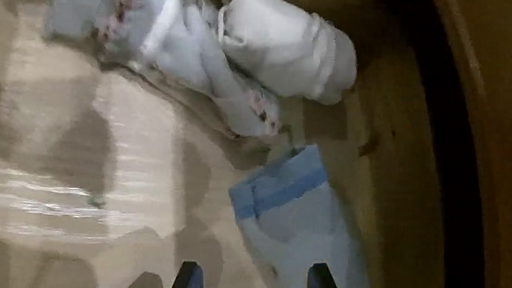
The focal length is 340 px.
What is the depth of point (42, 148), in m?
0.13
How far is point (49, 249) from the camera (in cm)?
12.5
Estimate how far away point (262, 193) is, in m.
0.19
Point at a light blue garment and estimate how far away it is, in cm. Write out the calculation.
Location: (289, 214)
Edge pixels: (257, 256), (345, 217)
Size in pixels = √((345 − 257)² + (256 − 217)²) = 96 px
Real size ≈ 5.5 cm
Distance = focal length × real size / size in pixels = 340 × 5.5 / 96 = 19.5 cm
